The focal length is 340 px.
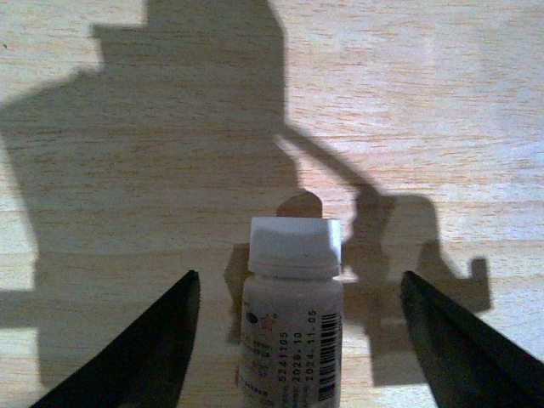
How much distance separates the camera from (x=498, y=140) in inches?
4.72

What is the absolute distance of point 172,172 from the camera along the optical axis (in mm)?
119

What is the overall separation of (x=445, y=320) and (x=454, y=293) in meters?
0.049

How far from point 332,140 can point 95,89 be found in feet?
0.277

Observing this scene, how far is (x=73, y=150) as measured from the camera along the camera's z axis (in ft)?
0.386

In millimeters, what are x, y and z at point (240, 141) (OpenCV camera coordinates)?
(-11, -23, 118)

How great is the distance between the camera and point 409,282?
0.095 meters

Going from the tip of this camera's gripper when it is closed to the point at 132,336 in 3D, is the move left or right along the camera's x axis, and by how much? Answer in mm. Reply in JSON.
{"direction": "left", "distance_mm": 38}

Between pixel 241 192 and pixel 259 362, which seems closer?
pixel 259 362

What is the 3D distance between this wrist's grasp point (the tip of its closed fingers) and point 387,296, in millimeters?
40

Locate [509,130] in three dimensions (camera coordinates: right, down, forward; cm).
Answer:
(8.5, -2.8, 12.0)

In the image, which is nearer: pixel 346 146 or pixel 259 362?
pixel 259 362

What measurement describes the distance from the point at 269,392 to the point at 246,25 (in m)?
0.115

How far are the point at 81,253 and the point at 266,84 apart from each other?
89 mm

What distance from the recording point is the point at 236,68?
4.62 inches

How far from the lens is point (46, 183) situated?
0.118 m

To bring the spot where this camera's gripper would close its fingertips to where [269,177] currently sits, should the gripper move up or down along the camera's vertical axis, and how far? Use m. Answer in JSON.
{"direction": "up", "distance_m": 0.033}

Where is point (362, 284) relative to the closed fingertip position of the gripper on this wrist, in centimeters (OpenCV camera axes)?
(2.4, 0.5, 2.0)

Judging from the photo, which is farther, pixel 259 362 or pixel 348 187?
pixel 348 187

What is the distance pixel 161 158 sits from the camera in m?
0.118

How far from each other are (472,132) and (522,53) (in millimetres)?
32

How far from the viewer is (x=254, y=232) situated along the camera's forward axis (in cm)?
9.4

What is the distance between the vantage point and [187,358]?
3.55 inches

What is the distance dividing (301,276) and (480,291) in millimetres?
77

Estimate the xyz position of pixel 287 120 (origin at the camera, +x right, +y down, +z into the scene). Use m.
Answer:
(0.005, -0.031, 0.118)
